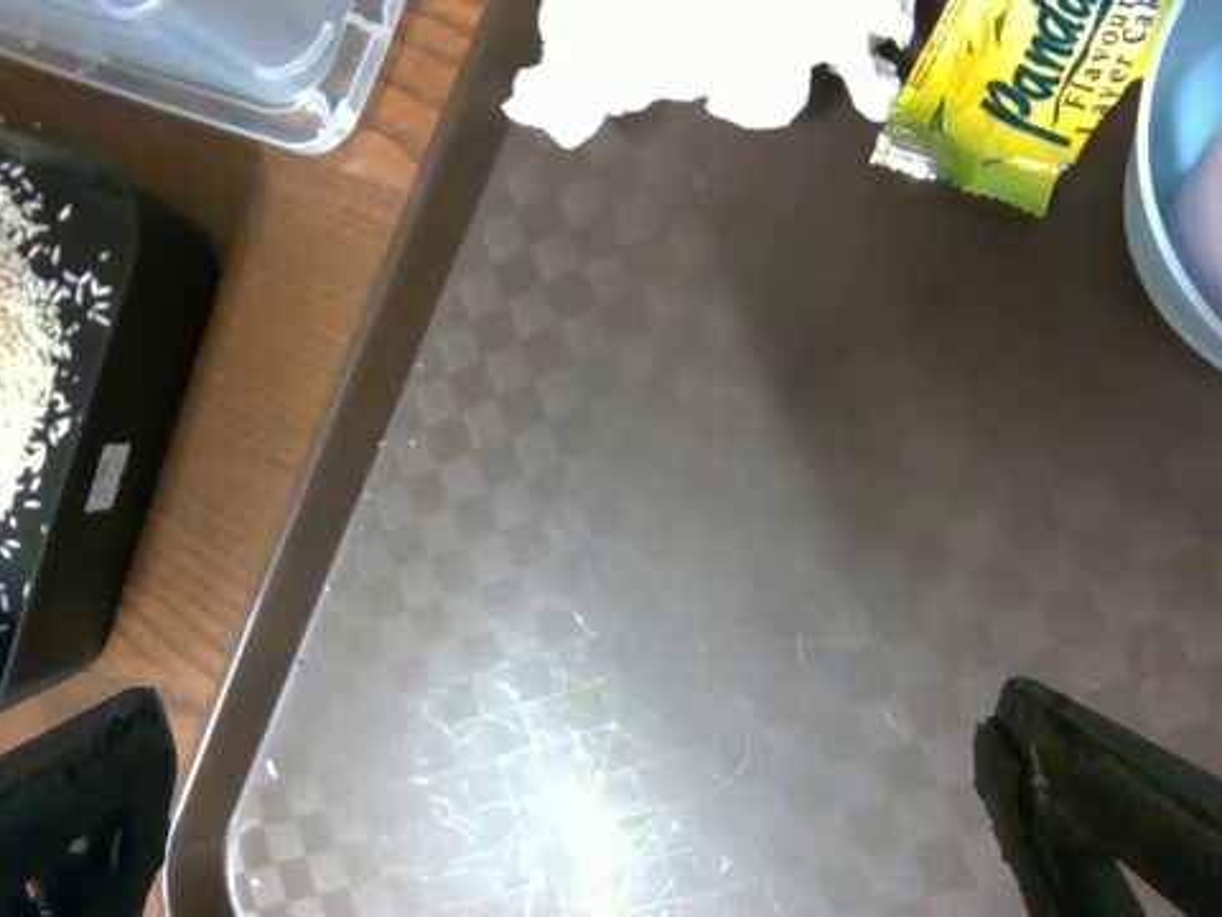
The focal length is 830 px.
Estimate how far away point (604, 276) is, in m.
0.236
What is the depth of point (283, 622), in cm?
26.2
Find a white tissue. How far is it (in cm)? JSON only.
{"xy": [635, 52], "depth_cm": 21.1}
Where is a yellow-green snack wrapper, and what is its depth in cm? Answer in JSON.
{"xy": [1024, 72], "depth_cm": 19.7}
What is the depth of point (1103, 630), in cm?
19.6
